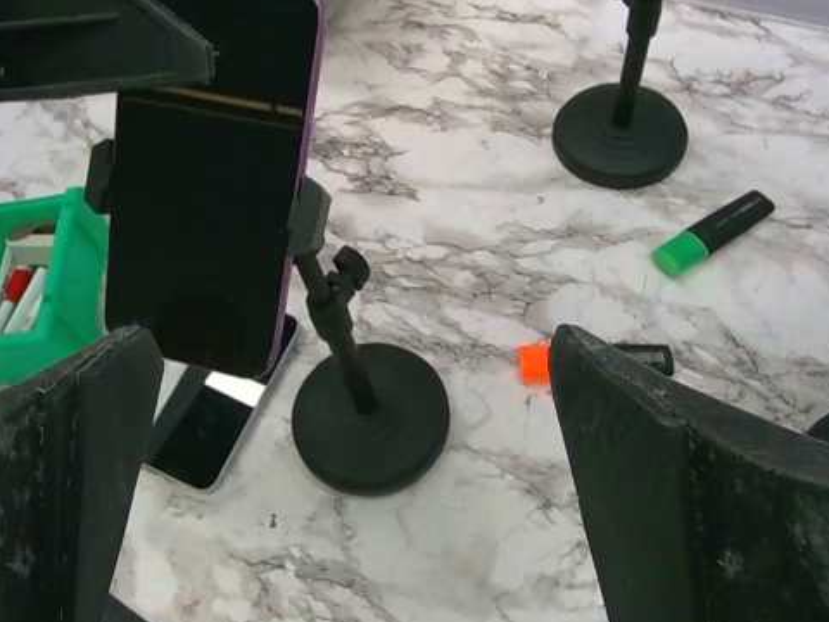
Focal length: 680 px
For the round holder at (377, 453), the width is 11.3cm.
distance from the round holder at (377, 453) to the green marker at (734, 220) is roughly 32.5cm
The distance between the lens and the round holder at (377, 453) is 46.3cm.
